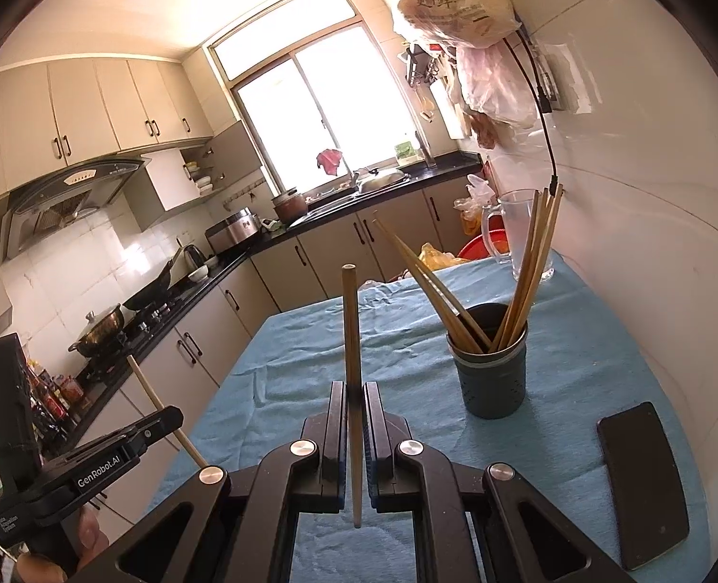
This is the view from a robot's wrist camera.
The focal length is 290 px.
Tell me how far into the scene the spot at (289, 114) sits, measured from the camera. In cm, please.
185.1 cm from the camera.

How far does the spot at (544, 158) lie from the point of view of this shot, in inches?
Close to 23.0 in.

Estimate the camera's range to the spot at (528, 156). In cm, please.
68.1 cm, roughly.

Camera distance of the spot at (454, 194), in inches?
53.8 in from the camera.

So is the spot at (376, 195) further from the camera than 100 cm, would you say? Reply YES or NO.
YES

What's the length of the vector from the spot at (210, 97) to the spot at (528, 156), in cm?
Best guess: 224.4 cm.

